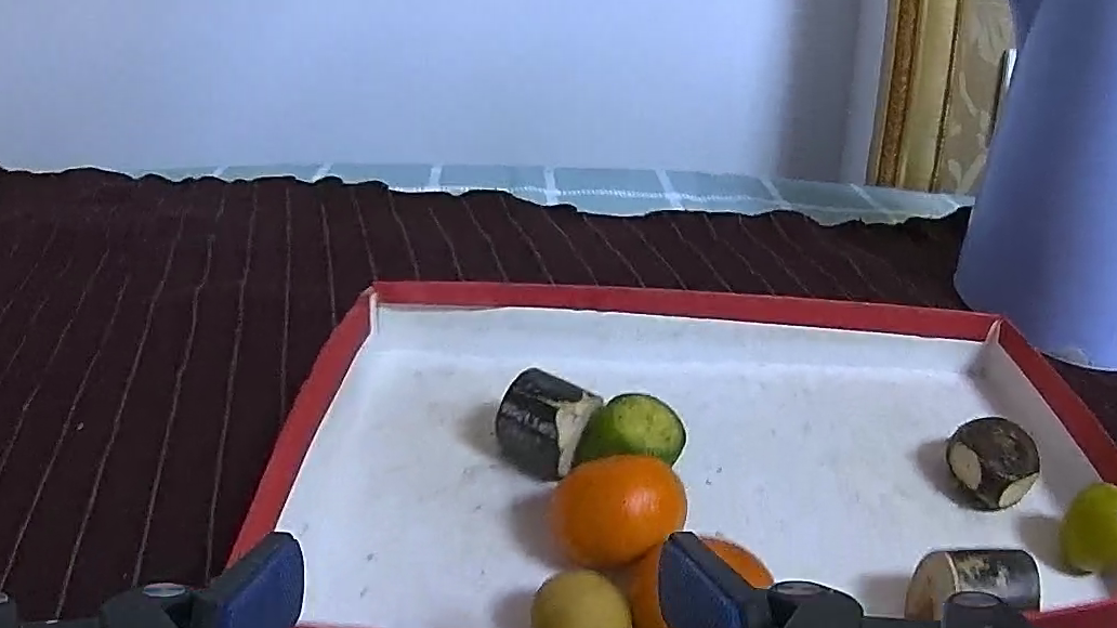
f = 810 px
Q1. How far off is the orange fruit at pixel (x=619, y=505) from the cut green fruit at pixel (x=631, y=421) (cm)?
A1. I get 4.8 cm.

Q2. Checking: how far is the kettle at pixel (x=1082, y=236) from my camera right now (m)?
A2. 0.361 m or so.

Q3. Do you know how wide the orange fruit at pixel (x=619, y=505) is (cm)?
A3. Roughly 4.2 cm.

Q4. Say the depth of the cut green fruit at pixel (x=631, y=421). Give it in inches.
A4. The depth is 10.9 in.

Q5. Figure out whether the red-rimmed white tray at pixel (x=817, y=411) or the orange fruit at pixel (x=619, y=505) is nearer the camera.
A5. It's the orange fruit.

